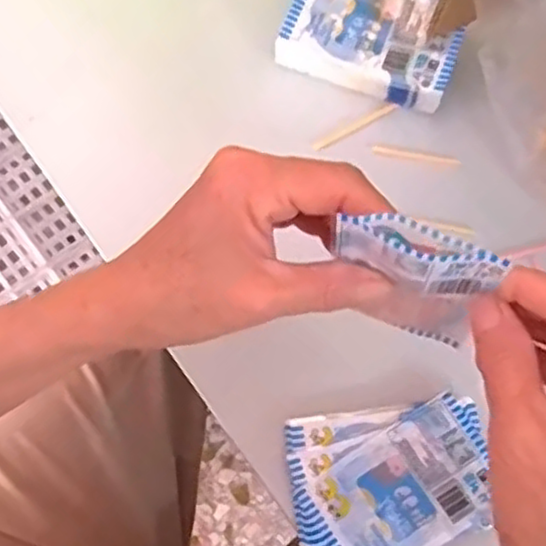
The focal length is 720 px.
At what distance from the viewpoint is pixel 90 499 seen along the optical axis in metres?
0.514

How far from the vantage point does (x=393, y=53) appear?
0.453 m

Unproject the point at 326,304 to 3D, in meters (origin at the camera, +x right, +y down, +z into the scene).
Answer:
(0.021, 0.013, 0.294)

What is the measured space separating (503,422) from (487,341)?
0.111 feet

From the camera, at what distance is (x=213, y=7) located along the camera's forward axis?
0.527 m

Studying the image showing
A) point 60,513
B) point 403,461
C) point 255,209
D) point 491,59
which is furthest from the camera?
point 60,513

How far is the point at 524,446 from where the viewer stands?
257 millimetres

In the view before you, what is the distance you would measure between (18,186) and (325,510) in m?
0.570

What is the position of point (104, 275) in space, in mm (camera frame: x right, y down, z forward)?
(-70, 1, 298)

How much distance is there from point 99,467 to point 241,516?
0.533 meters

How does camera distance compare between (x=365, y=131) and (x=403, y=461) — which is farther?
(x=365, y=131)

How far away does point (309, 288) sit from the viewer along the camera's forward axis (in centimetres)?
28.9

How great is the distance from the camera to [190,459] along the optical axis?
59.3 centimetres

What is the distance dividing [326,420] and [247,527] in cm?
67.2

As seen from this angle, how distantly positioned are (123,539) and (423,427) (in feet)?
0.844

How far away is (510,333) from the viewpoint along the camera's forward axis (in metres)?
0.280

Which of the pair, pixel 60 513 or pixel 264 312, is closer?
pixel 264 312

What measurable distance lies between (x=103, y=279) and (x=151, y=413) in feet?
0.967

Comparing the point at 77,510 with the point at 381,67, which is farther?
the point at 77,510

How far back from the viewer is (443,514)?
38.7cm

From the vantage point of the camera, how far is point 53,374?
1.011ft

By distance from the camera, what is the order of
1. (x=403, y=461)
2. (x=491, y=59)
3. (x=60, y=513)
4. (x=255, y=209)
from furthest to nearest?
(x=60, y=513) → (x=491, y=59) → (x=403, y=461) → (x=255, y=209)

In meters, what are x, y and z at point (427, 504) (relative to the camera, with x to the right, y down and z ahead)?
(0.083, 0.125, 0.389)
